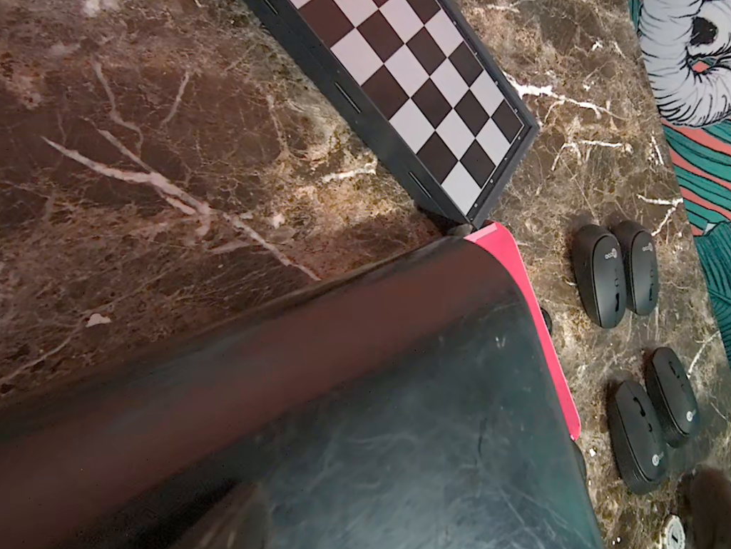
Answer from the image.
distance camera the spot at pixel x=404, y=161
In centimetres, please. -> 33.7
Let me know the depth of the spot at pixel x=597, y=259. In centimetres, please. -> 41.2
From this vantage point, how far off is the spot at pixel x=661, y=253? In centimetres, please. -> 51.9
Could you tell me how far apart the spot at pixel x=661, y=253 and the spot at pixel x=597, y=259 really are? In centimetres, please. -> 17.8
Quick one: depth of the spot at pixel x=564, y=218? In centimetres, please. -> 44.3
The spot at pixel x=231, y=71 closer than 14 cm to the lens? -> no
